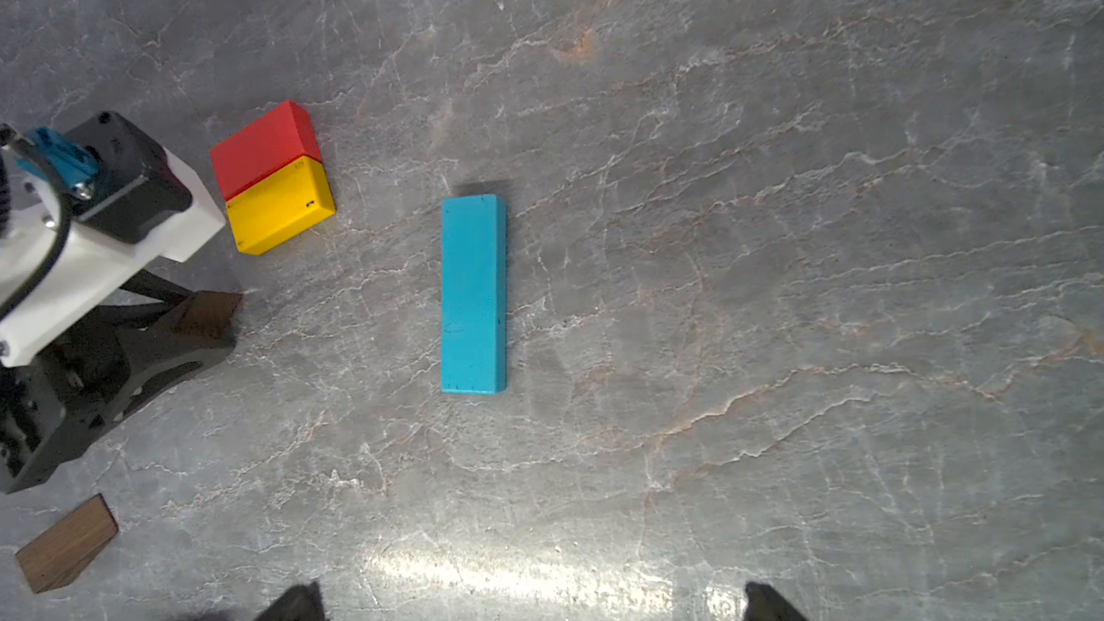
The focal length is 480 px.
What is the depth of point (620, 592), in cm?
22.9
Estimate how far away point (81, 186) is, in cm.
15.3
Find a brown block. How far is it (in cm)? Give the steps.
Pixel: (59, 554)
Edge pixels: (53, 525), (85, 567)
Size in the image = sqrt((85 - 53)^2 + (567 - 525)^2) = 53 px
Real size ≈ 3.3 cm
Depth = focal length * real size / size in the image = 480 * 3.3 / 53 = 29.9 cm
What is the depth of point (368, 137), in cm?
26.0
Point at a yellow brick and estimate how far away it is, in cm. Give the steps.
Pixel: (286, 202)
Edge pixels: (233, 232), (326, 180)
Size in the image = sqrt((326 - 233)^2 + (232 - 180)^2) = 107 px
Real size ≈ 6.1 cm
Depth = focal length * real size / size in the image = 480 * 6.1 / 107 = 27.4 cm
